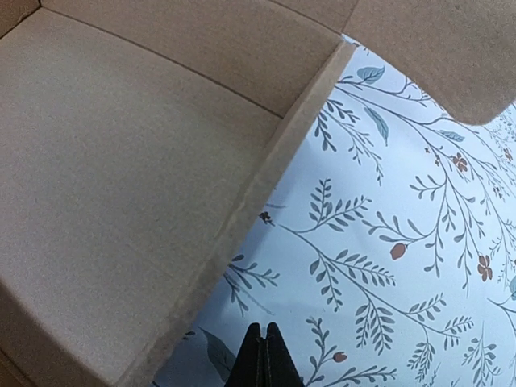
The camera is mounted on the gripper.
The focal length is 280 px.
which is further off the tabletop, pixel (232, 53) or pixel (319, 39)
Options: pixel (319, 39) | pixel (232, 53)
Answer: pixel (319, 39)
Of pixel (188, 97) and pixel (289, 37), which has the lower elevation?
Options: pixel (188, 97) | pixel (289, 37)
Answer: pixel (188, 97)
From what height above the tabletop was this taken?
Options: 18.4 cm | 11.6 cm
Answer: 11.6 cm
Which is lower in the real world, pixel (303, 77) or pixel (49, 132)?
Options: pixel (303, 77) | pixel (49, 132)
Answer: pixel (49, 132)
